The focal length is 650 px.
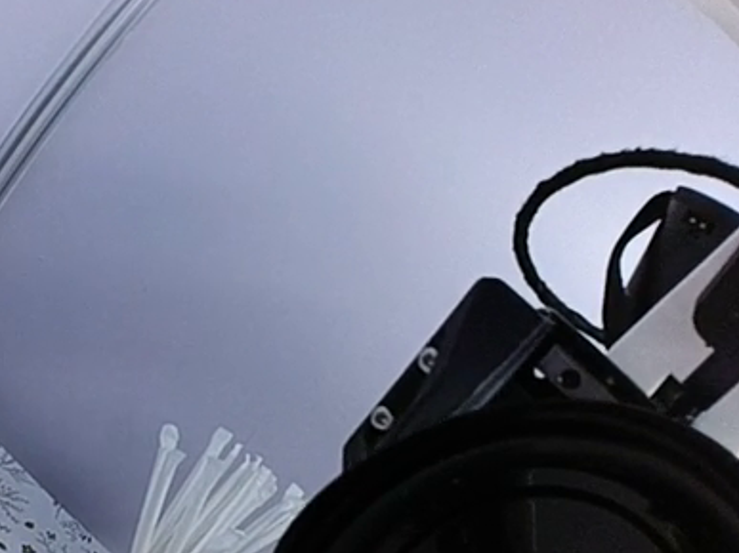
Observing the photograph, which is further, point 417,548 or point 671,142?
point 671,142

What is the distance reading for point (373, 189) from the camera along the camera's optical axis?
0.678 m

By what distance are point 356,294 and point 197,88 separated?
0.290 meters

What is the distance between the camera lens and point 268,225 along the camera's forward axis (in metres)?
0.685

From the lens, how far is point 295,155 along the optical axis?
0.684 metres

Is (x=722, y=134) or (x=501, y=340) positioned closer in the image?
(x=501, y=340)

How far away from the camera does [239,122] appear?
2.255 ft

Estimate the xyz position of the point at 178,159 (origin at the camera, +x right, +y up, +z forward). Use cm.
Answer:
(-20.8, 13.2, 69.1)

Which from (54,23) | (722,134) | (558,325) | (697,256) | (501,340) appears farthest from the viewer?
(722,134)

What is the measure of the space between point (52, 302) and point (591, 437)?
728 millimetres

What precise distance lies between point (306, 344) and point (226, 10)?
1.275 feet

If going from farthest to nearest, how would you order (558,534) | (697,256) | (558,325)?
(697,256)
(558,325)
(558,534)

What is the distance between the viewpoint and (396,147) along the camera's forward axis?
2.221ft

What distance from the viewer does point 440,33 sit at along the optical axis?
67.6 centimetres

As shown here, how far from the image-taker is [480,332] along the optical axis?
14.6cm

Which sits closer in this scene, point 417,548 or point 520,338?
point 417,548

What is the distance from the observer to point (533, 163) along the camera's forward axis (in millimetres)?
668

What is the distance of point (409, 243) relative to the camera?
67.6 centimetres

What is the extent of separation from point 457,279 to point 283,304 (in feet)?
0.603

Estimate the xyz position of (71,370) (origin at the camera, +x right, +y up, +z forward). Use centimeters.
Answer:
(-34.4, -10.7, 69.2)

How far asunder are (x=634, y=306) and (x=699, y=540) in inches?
6.09

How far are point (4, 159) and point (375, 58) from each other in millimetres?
442

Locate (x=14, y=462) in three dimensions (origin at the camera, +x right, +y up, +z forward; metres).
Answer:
(-0.392, -0.204, 0.626)
